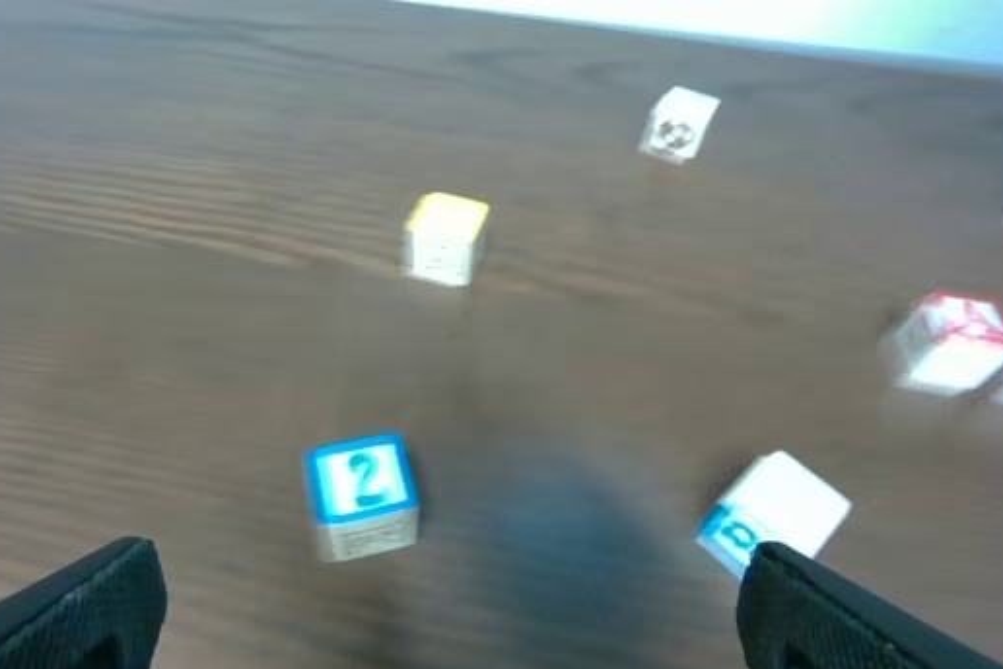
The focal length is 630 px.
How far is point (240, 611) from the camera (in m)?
0.210
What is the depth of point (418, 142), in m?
0.397
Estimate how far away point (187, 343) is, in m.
0.281
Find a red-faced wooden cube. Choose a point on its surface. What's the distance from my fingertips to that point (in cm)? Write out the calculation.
Where the fingertips would meet: pixel (439, 575), depth ≈ 9.5 cm
Red-faced wooden cube: pixel (953, 343), depth ≈ 27.4 cm
Ahead = object depth - fingertip depth = 27.4 - 9.5 = 17.9 cm
Right of the fingertips ≈ 22.4 cm
Down from the fingertips ≈ -3.7 cm
Total distance = √(ahead² + right² + down²) = √(17.9² + 22.4² + (-3.7)²) = 28.9 cm
